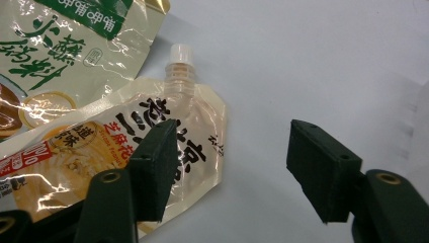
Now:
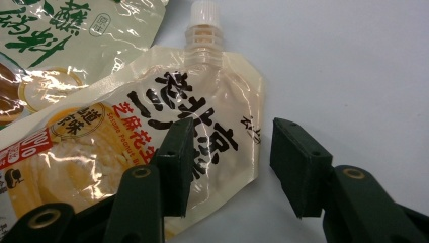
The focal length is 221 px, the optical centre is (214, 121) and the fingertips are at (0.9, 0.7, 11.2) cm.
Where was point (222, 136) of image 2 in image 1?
[193, 151]
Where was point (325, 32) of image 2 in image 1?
[275, 72]
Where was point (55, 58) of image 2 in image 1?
[52, 83]
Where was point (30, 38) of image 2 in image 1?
[31, 66]
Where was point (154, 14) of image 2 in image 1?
[140, 51]
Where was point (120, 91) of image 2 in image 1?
[109, 112]
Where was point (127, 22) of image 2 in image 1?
[117, 57]
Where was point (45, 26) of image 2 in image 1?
[44, 56]
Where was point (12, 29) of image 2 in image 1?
[15, 57]
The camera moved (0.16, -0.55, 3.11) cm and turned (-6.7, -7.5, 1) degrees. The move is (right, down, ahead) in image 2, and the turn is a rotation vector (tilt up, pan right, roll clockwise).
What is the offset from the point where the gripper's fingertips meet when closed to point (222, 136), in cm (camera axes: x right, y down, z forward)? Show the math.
In image 1: (193, 151)
Lens distortion: small, but there's too little parallax to triangulate reliably
Depth by eye ≈ 11.3 cm
Right of the camera = (x - centre x) · depth / focal length = (222 - 214) · 11.3 / 221 = 0.4 cm
Down from the camera = (y - centre y) · depth / focal length = (136 - 121) · 11.3 / 221 = 0.8 cm
Offset = (right, down, depth) - fingertips = (0.4, 0.8, 11.3) - (0.9, 0.7, 11.2) = (-0.5, 0.1, 0.1) cm
Would closing now pinch that exact spot? yes
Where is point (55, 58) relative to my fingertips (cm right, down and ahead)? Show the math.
In image 1: (52, 83)
Lens distortion: small
With the camera's turn undone = (52, 83) rotated by (6.7, 7.5, -1) degrees = (89, 62)
Shift in x = 89 - 55 = 34 px
Pixels from centre = 89 - 214 = -125 px
Depth = (focal length · move right - pixels from centre · move ahead) / shift = (221 · 0.16 - (-125) · 3.11) / 34 = (35.36 - (-388.75)) / 34 = 424.11 / 34 = 12.5 cm
Right of the camera = (x - centre x) · depth / focal length = (55 - 214) · 12.5 / 221 = -9.0 cm
Down from the camera = (y - centre y) · depth / focal length = (58 - 121) · 12.5 / 221 = -3.6 cm
Offset = (right, down, depth) - fingertips = (-9.0, -3.6, 12.5) - (0.9, 0.7, 11.2) = (-9.9, -4.3, 1.3) cm
Would closing now pinch that exact spot? no
